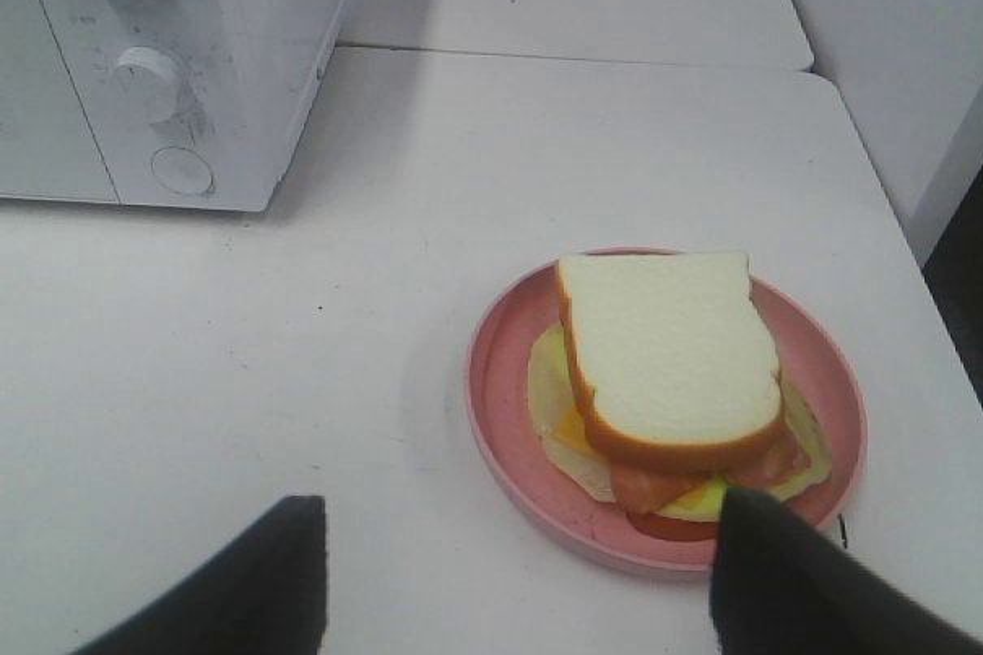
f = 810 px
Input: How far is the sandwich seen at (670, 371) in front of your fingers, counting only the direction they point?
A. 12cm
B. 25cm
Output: B.
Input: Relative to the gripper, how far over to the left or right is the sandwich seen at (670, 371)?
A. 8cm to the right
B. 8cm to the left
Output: A.
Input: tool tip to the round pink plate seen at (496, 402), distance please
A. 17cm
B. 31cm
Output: B.
